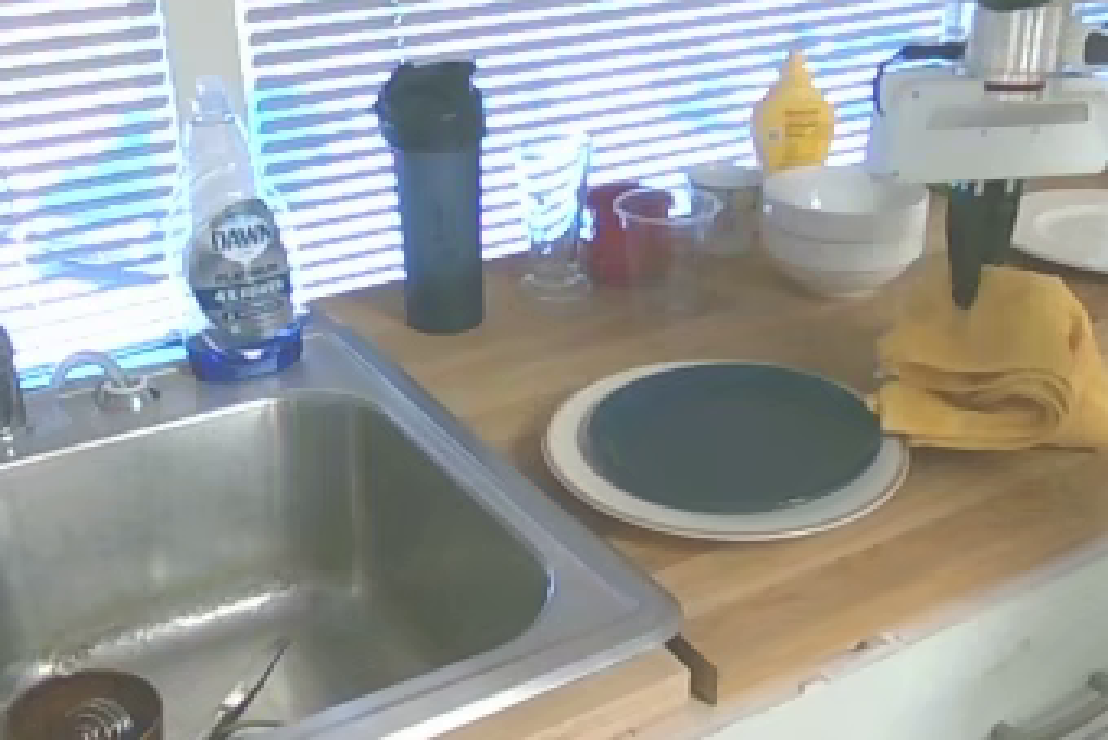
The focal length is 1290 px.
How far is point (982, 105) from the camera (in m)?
0.920
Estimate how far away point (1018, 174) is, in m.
0.953
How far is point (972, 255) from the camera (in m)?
0.962
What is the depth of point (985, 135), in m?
0.925
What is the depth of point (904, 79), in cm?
89.9
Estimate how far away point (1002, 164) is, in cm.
93.6
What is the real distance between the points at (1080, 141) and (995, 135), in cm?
7.6
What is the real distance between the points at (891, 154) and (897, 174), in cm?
1.6
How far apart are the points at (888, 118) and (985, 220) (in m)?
0.121
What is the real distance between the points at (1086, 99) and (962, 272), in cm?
15.1
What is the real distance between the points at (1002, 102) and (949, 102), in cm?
4.4
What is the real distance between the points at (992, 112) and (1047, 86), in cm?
4.6
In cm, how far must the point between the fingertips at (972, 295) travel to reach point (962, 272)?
2.3
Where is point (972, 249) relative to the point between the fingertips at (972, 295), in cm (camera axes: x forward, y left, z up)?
-2.6, 0.9, 3.3
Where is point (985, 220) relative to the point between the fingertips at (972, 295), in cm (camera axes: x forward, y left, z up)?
-3.1, 0.1, 5.4
